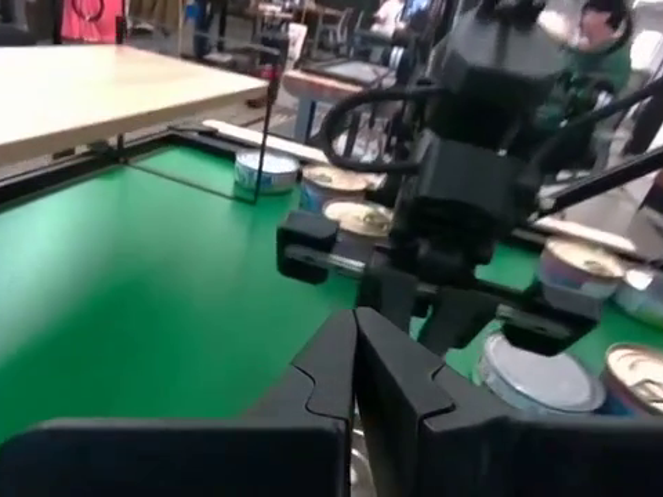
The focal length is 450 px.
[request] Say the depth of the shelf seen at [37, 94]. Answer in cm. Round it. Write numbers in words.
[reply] Thirty centimetres
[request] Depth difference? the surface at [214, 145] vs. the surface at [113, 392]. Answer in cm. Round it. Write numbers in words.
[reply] Forty-two centimetres
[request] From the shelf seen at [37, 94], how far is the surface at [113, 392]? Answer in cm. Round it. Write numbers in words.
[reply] Twenty-one centimetres
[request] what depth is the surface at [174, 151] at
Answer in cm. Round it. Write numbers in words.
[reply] Sixty-seven centimetres
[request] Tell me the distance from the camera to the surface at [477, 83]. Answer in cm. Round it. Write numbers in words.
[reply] Twenty-two centimetres
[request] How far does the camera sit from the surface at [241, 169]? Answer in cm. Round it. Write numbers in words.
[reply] Fifty-eight centimetres
